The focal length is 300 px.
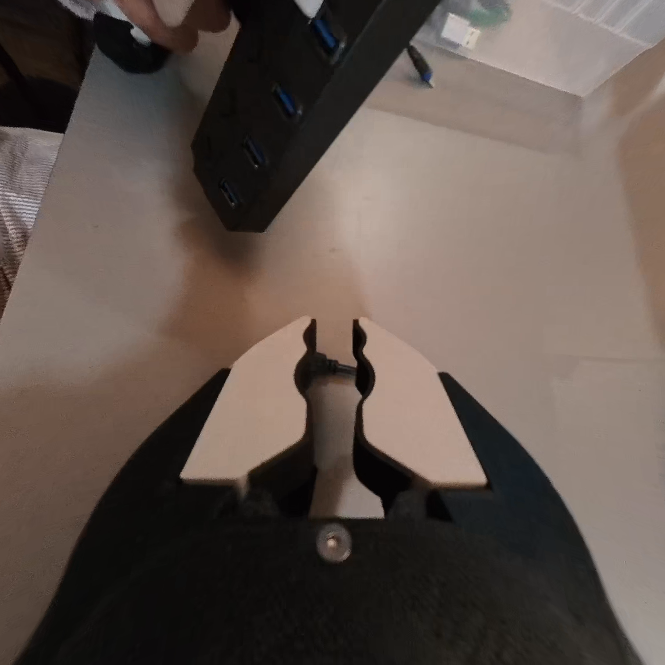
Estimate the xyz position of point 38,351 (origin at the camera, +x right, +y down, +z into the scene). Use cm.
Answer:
(-13.5, 0.9, 13.8)

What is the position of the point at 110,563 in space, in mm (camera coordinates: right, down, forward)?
(-38, 40, 50)

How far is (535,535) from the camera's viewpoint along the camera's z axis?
0.179 ft

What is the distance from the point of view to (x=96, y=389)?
141mm

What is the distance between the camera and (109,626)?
0.041m

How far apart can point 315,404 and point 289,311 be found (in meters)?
0.056

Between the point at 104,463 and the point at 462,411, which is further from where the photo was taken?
the point at 104,463

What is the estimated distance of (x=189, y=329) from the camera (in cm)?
15.8

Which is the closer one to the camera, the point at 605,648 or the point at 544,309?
the point at 605,648

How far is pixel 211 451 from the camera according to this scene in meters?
0.069

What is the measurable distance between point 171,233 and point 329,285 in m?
0.093

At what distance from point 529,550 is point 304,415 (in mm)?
54

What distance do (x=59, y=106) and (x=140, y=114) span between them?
101.3cm

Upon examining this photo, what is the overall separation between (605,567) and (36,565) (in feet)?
1.045

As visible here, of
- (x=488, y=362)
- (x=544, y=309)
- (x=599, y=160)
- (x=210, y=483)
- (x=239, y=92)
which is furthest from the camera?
(x=599, y=160)

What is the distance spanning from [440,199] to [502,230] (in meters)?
0.058

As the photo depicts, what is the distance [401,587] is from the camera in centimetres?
4.5

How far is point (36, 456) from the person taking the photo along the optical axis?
0.129m

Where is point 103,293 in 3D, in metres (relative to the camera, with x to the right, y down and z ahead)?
(-0.115, -0.019, 0.151)

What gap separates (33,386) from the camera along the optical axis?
0.135 meters

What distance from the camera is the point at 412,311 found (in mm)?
197

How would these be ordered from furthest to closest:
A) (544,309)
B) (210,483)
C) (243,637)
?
(544,309) → (210,483) → (243,637)

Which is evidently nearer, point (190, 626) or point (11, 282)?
point (190, 626)
